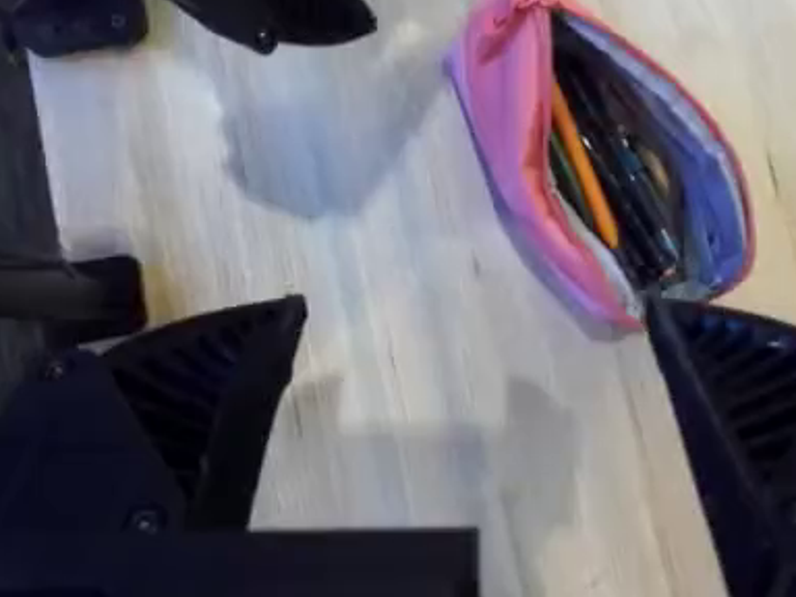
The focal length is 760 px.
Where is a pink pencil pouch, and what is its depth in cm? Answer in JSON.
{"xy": [531, 40], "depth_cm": 41.0}
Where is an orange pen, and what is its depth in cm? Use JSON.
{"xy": [564, 121], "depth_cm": 44.5}
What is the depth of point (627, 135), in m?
0.459
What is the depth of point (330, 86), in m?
0.477
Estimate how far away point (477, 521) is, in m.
0.460
